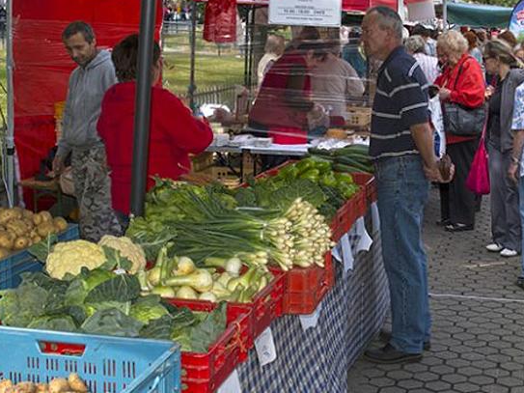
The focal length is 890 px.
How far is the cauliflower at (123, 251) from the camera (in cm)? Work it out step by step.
Edge pixels: (105, 235), (144, 269)
True span: about 20.6 cm
Apparent span = sqrt((144 - 105)^2 + (269 - 235)^2) = 52 px
Distance = focal length * true span / apparent span = 890 * 20.6 / 52 = 352.6 cm
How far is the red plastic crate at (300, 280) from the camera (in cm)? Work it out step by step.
Edge pixels: (331, 254), (277, 315)
True span: about 33.6 cm
Apparent span = sqrt((331 - 277)^2 + (315 - 254)^2) = 81 px
Distance = focal length * true span / apparent span = 890 * 33.6 / 81 = 369.2 cm
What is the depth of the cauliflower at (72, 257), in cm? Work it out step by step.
Edge pixels: (44, 265), (104, 250)
True span: about 23.2 cm
Apparent span = sqrt((104 - 44)^2 + (265 - 250)^2) = 62 px
Distance = focal length * true span / apparent span = 890 * 23.2 / 62 = 333.0 cm
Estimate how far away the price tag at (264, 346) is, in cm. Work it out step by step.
Edge pixels: (261, 332), (270, 363)
True span: about 12.1 cm
Apparent span = sqrt((270 - 261)^2 + (363 - 332)^2) = 32 px
Distance = focal length * true span / apparent span = 890 * 12.1 / 32 = 336.5 cm
